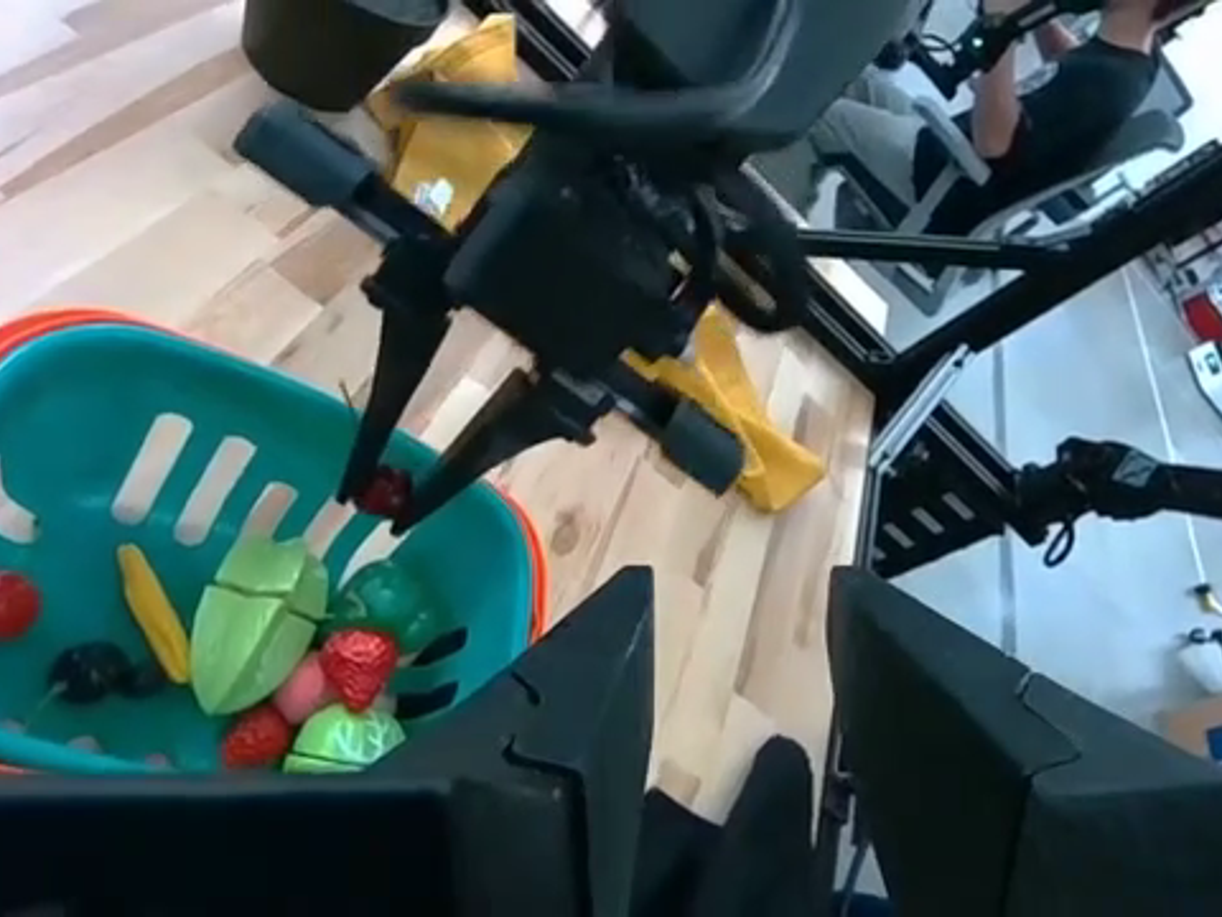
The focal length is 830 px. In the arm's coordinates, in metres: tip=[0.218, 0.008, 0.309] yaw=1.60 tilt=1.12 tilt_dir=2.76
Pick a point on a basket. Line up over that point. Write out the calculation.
Basket: pixel (118, 436)
Going straight down, the gripper lands at: (172, 899)
Gap right in the picture ≈ -0.083 m
Gap up in the picture ≈ 0.165 m
Picture right, in the arm's axes = (cos(yaw), sin(yaw)) = (cos(1.60), sin(1.60)) = (-0.029, 1.000)
Picture up, in the arm's axes = (-sin(yaw), cos(yaw)) = (-1.000, -0.029)
Move = gap right × picture right + gap up × picture up = -0.083 × (-0.029, 1.000) + 0.165 × (-1.000, -0.029) = (-0.163, -0.088) m
Target = tip + move = (0.218, 0.008) + (-0.163, -0.088) = (0.055, -0.080) m
Distance to move = √((-0.163)² + (-0.088)²) = 0.185 m
Already lined up (within 0.02 m)? 0.185 ≥ 0.02, so no
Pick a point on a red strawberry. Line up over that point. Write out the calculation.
Red strawberry: pixel (360, 653)
Going straight down, the gripper lands at: (172, 899)
Gap right in the picture ≈ 0.033 m
Gap up in the picture ≈ 0.093 m
Picture right, in the arm's axes = (cos(yaw), sin(yaw)) = (cos(1.60), sin(1.60)) = (-0.029, 1.000)
Picture up, in the arm's axes = (-sin(yaw), cos(yaw)) = (-1.000, -0.029)
Move = gap right × picture right + gap up × picture up = 0.033 × (-0.029, 1.000) + 0.093 × (-1.000, -0.029) = (-0.094, 0.030) m
Target = tip + move = (0.218, 0.008) + (-0.094, 0.030) = (0.124, 0.038) m
Distance to move = √((-0.094)² + 0.030²) = 0.099 m
Already lined up (within 0.02 m)? 0.099 ≥ 0.02, so no
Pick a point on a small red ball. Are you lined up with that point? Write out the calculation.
Small red ball: pixel (3, 597)
Going straight down, the gripper lands at: (172, 899)
Gap right in the picture ≈ -0.094 m
Gap up in the picture ≈ 0.094 m
Picture right, in the arm's axes = (cos(yaw), sin(yaw)) = (cos(1.60), sin(1.60)) = (-0.029, 1.000)
Picture up, in the arm's axes = (-sin(yaw), cos(yaw)) = (-1.000, -0.029)
Move = gap right × picture right + gap up × picture up = -0.094 × (-0.029, 1.000) + 0.094 × (-1.000, -0.029) = (-0.091, -0.097) m
Target = tip + move = (0.218, 0.008) + (-0.091, -0.097) = (0.127, -0.089) m
Distance to move = √((-0.091)² + (-0.097)²) = 0.133 m
Lined up (within 0.02 m)? 0.133 ≥ 0.02, so no
